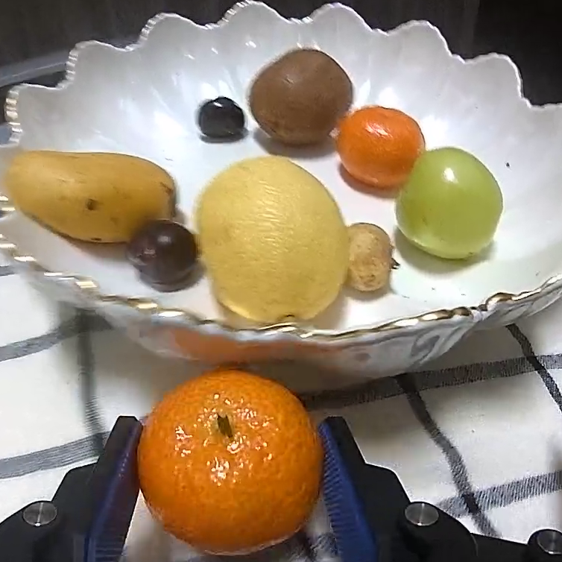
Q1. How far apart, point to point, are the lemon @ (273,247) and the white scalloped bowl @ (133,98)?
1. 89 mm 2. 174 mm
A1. 2.

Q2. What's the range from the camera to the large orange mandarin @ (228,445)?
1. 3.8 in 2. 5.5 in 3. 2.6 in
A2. 1.

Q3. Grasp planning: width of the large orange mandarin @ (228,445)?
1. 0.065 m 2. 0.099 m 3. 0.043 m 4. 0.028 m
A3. 3.

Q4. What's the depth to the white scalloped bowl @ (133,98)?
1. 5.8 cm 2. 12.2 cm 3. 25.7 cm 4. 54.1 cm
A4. 3.

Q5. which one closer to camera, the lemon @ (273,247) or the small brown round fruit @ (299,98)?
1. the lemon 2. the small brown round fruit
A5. 1.

